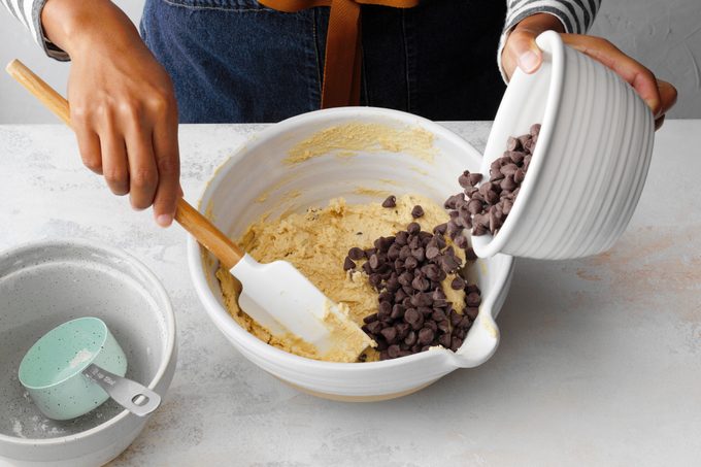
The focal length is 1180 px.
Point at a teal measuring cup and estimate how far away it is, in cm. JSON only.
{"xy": [80, 372], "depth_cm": 73.4}
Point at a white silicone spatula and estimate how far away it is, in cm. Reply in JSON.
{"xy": [257, 279], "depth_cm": 77.6}
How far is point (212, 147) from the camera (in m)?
0.946
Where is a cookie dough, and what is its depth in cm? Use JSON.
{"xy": [328, 257], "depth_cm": 84.0}
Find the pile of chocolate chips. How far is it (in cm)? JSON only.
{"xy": [415, 291], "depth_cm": 80.0}
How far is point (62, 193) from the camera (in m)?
0.913
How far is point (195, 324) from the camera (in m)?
0.827
